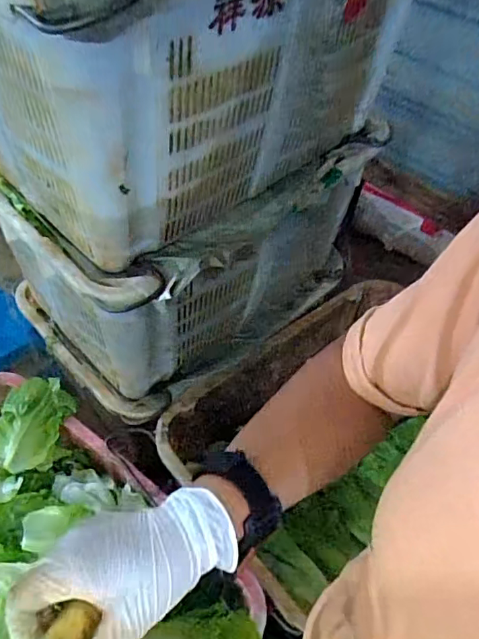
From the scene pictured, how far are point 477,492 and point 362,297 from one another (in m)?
0.94

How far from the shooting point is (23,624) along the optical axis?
0.26m

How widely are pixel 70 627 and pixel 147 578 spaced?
5.0 centimetres

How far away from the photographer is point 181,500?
12.50 inches

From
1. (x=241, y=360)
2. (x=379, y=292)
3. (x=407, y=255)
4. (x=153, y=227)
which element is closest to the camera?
(x=153, y=227)

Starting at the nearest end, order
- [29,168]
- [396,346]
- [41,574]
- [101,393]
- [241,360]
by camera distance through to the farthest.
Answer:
[41,574] < [396,346] < [29,168] < [101,393] < [241,360]

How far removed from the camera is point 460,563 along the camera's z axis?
0.23 m

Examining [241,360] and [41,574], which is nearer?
[41,574]

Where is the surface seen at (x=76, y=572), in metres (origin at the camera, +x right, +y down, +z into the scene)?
(-0.093, 0.145, 0.267)

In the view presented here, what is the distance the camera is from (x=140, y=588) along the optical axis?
0.28 meters

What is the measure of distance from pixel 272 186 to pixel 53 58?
0.48m

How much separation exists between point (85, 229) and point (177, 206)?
12.8cm

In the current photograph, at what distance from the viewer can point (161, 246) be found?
0.72 meters

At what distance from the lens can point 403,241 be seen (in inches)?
77.76

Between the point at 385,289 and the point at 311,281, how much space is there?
0.533 ft

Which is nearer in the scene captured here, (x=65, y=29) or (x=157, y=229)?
(x=65, y=29)

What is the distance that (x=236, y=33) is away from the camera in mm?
548

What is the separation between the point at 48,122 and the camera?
0.51m

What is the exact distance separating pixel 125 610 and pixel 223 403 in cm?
75.4

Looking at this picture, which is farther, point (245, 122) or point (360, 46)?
point (360, 46)

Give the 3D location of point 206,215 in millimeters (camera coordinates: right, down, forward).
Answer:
(-49, -148, 725)

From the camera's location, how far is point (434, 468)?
0.26m

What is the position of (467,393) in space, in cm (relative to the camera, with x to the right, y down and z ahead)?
(11.7, 4.0, 27.1)
